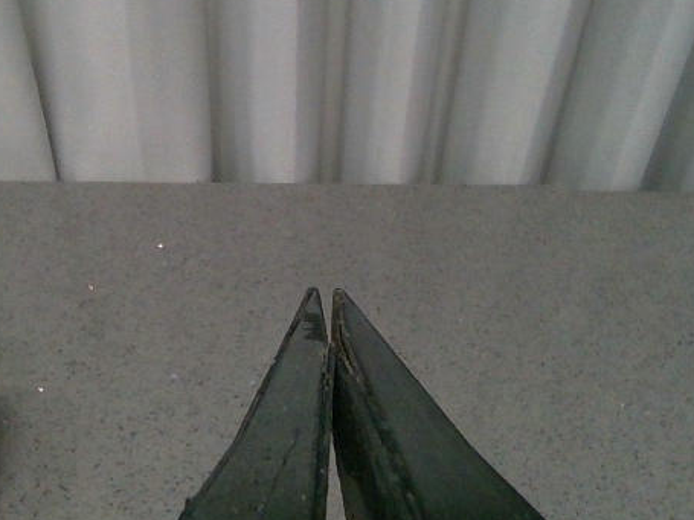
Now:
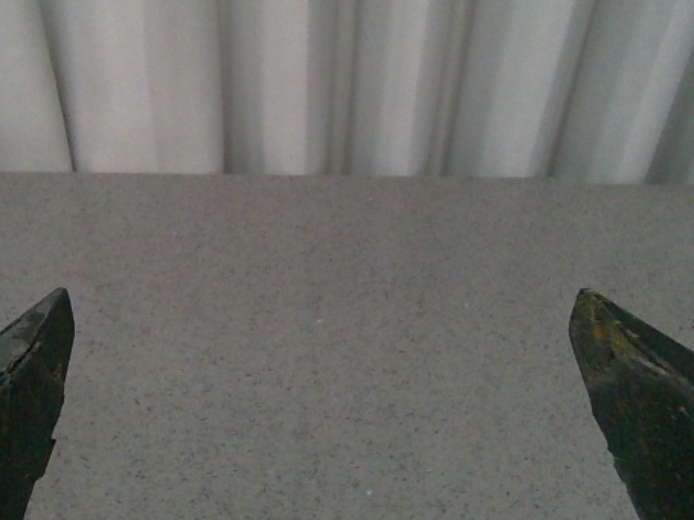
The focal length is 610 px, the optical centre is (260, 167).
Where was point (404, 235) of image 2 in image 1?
[397, 246]
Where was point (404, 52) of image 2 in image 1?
[396, 57]
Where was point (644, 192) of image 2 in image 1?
[639, 200]
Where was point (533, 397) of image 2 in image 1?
[529, 417]
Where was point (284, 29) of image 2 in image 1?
[273, 34]
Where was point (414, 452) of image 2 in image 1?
hidden
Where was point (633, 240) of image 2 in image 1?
[630, 249]
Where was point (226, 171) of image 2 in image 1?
[214, 179]
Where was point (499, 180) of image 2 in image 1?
[493, 187]
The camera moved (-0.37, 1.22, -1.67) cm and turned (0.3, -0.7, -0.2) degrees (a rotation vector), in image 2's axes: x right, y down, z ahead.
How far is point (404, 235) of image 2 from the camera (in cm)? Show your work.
Same point in image 1: (397, 246)
Lens distortion: small
Without the rotation = (397, 246) rotated by (-0.3, 0.7, 0.2) degrees = (405, 250)
Shift in y = 250 - 235 = 15 px
Pixels from centre = 250 - 167 = 83 px
Depth = (focal length · move down - pixels from centre · move ahead) / shift = (610 · 1.22 - 83 · (-1.67)) / 15 = (744.2 - (-138.61)) / 15 = 882.81 / 15 = 58.9 cm
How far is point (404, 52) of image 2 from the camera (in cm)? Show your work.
Same point in image 1: (396, 57)
Lens distortion: small
Without the rotation = (396, 57) rotated by (-0.3, 0.7, 0.2) degrees = (404, 60)
Shift in y = 60 - 52 = 8 px, too small to triangulate
Depth ≈ 63.5 cm
